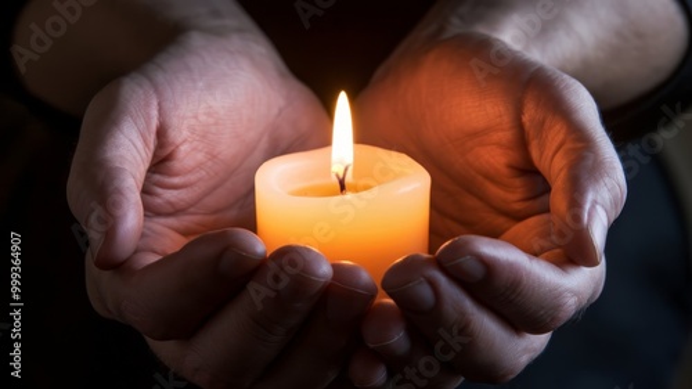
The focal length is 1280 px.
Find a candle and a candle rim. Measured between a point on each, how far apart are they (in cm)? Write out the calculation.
Candle: at (345, 201), depth ≈ 38.3 cm
Candle rim: at (328, 177), depth ≈ 42.5 cm
Offset across the image ≈ 0.9 cm
Depth offset = 42.5 − 38.3 = 4.2 cm
Total distance = √(offset across the image² + depth offset²) = √(0.9² + 4.2²) = 4.3 cm
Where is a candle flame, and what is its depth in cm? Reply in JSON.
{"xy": [342, 139], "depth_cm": 40.6}
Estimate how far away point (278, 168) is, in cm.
41.3
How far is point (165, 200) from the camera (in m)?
0.416
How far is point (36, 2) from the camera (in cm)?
51.2
